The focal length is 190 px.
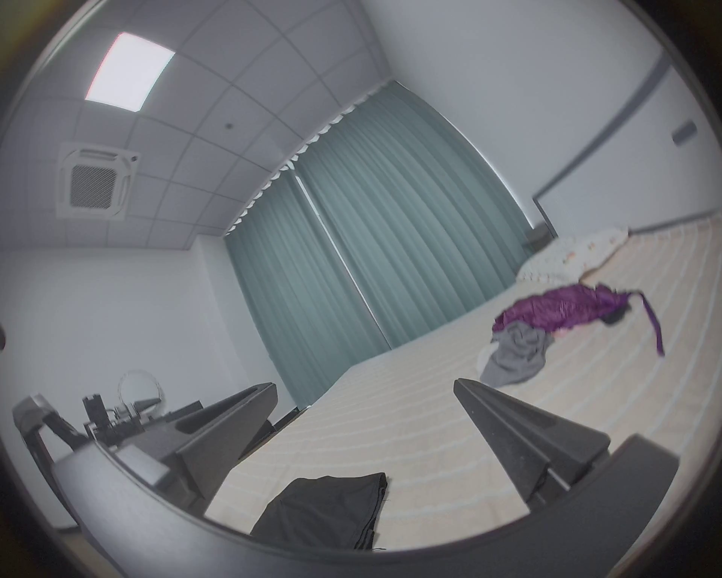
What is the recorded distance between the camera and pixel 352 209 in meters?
1.902

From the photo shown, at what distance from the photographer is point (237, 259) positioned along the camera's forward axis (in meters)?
2.634

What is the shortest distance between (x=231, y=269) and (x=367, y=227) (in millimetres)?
2184

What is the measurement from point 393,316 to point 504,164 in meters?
1.653

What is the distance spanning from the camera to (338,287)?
79.84 inches

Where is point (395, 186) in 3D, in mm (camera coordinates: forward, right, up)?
(1723, 334, 985)

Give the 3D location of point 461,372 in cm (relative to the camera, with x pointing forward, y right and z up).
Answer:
(61.2, 35.6, -29.4)

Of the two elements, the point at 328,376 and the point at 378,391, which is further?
the point at 328,376

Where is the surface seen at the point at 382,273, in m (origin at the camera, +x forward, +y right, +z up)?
(1.842, 0.210, 0.149)

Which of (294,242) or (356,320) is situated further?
(294,242)

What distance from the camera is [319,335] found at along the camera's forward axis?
2.158 meters

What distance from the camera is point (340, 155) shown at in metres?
1.907

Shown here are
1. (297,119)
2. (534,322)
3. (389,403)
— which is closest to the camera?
(534,322)

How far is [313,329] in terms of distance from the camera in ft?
7.176

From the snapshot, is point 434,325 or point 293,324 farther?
point 293,324

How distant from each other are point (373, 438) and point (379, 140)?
235.8 cm

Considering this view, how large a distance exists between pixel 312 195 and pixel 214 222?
1634 millimetres

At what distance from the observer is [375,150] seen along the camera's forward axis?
5.770 ft

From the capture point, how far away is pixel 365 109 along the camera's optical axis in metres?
1.757

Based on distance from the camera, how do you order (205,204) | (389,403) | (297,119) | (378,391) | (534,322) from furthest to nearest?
(205,204), (297,119), (378,391), (389,403), (534,322)

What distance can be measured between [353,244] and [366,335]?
0.928 m

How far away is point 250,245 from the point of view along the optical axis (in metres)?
2.503

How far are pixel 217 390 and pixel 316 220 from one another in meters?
2.409
